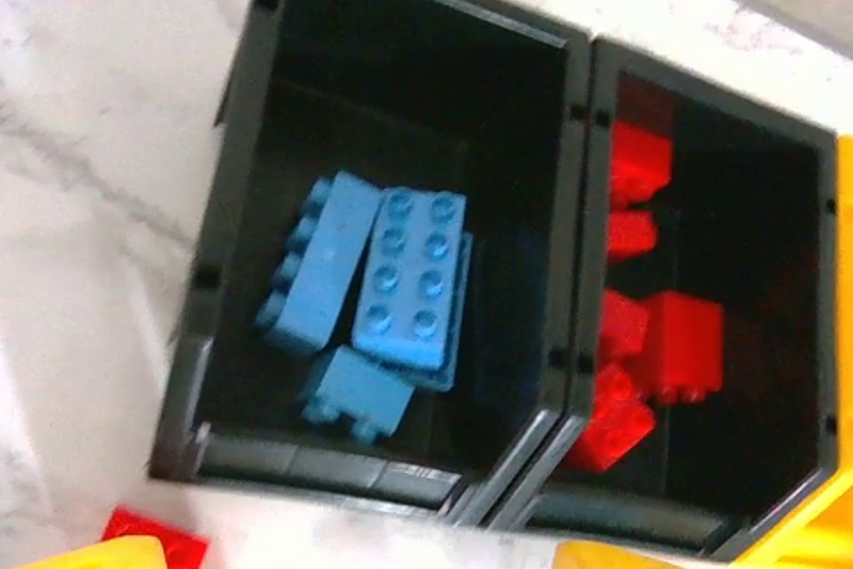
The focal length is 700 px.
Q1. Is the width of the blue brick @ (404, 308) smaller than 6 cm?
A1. Yes

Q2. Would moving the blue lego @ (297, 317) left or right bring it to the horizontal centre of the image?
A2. Right

